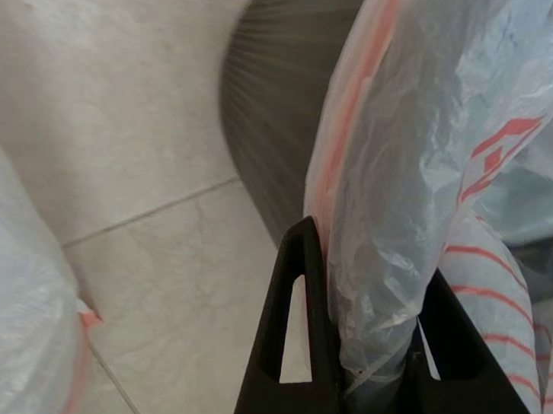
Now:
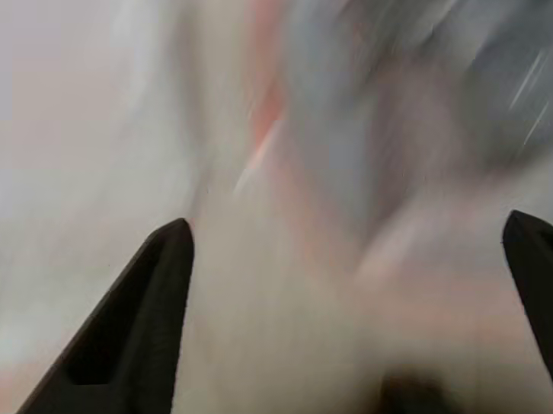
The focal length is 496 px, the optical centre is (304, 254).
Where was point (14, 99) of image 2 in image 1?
out of view
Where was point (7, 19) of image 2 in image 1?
out of view
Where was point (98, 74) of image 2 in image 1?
out of view
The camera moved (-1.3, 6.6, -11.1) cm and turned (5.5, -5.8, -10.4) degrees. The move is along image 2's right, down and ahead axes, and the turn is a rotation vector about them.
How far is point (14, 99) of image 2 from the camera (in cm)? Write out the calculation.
In image 1: out of view, so can't triangulate
Estimated depth ≈ 33.3 cm
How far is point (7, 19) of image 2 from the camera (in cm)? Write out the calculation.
In image 1: out of view, so can't triangulate
Estimated depth ≈ 32.3 cm
